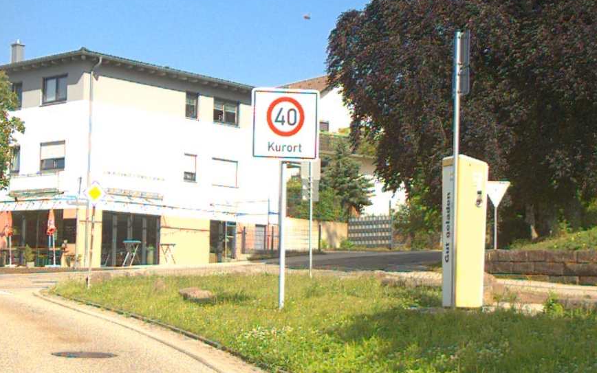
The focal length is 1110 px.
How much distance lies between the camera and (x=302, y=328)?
13309 mm

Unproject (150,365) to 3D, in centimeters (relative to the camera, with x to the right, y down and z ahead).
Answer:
(-166, 193, 1245)

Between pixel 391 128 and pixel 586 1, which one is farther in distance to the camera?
pixel 391 128

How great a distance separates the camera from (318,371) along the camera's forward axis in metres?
10.6

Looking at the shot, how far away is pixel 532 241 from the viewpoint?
37088 mm

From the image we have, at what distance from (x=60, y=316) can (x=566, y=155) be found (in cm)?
1969

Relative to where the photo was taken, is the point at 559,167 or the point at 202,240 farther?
the point at 202,240

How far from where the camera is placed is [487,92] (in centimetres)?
3746

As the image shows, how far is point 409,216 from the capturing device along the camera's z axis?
58504 mm

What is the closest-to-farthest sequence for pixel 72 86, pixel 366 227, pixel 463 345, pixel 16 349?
pixel 463 345, pixel 16 349, pixel 72 86, pixel 366 227

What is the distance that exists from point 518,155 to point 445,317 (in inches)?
950

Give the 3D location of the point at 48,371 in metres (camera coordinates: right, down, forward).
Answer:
(-2.64, 1.88, 11.51)

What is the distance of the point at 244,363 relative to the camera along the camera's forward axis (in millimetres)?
12419

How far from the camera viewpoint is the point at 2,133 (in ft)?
146

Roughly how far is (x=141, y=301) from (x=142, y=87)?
102 ft

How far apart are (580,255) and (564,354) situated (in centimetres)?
2203

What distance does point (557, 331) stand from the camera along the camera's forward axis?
10.4 m

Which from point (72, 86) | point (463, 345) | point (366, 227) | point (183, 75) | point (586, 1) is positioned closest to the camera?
point (463, 345)

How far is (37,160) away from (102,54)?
18.6 feet

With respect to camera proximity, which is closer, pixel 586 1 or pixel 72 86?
pixel 586 1

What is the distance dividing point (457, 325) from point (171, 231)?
40.0m

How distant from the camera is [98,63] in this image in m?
48.0

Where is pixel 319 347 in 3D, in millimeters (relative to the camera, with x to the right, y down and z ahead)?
(210, 1581, 11524)
